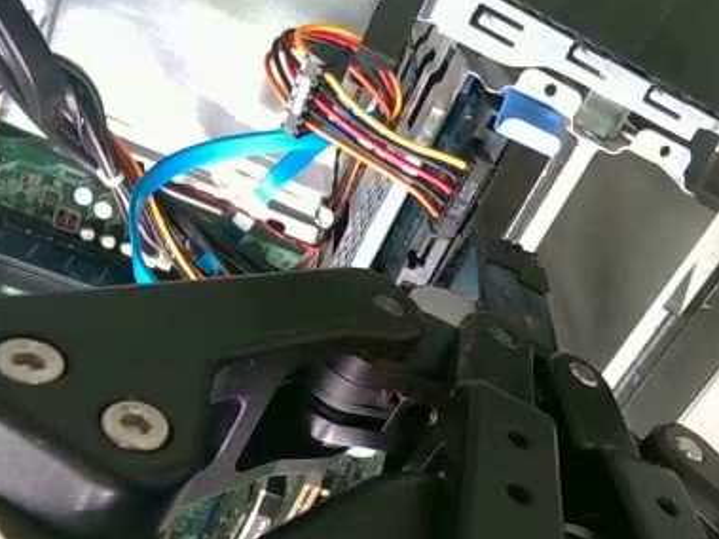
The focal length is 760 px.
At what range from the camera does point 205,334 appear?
89mm

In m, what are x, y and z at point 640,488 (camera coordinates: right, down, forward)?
(0.036, 0.028, 0.091)

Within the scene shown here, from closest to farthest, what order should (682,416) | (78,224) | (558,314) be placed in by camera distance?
(682,416)
(558,314)
(78,224)

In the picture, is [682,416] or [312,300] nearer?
[312,300]

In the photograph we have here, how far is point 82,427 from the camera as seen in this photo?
7.0 centimetres

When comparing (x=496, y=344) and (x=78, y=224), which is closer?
(x=496, y=344)

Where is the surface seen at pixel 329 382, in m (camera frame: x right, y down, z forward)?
(-0.004, 0.016, 0.106)

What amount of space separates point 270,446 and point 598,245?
0.225 metres

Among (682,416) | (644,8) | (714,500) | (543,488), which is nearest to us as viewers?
(543,488)

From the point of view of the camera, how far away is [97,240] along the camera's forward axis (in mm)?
354

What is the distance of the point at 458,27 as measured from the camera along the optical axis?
0.556ft

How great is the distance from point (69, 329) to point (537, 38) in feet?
0.418

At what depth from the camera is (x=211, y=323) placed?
9.2cm

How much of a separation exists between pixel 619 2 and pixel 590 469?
0.108 meters

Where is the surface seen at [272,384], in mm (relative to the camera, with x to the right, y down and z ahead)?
(-11, 15, 98)

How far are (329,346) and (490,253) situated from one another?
0.062 metres

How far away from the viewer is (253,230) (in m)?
0.311

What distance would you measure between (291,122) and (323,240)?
9.7 cm

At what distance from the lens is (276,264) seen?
12.36 inches

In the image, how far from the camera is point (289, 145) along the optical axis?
24.3 centimetres

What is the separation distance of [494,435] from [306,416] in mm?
31

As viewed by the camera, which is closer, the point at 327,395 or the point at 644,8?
the point at 327,395

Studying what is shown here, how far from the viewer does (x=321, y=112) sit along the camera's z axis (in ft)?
0.658
